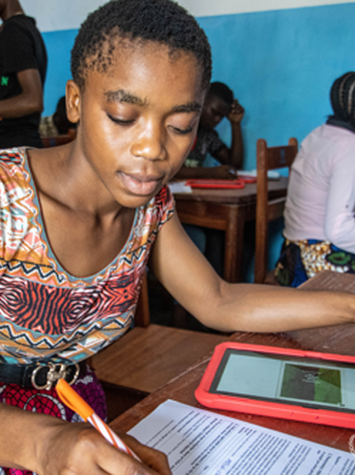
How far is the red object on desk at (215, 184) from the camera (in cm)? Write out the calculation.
Edges: (186, 183), (245, 183)
True size ≈ 30.9 cm
Size in the image = 245 - 186 = 59 px
Focal length ≈ 520 px
Distance from the camera = focal length · true size / size in the image = 520 · 30.9 / 59 = 272.3 cm
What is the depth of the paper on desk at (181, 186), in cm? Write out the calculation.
Edges: (169, 187), (191, 187)
True size ≈ 11.0 cm
Size in the image = 191 - 169 = 22 px
Distance from the camera = focal length · true size / size in the image = 520 · 11.0 / 22 = 260.0 cm
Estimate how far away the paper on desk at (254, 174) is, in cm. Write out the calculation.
Edges: (236, 174), (280, 175)
True size ≈ 26.6 cm
Size in the image = √((280 - 236)² + (175 - 174)²) = 44 px
Distance from the camera = focal length · true size / size in the image = 520 · 26.6 / 44 = 314.4 cm
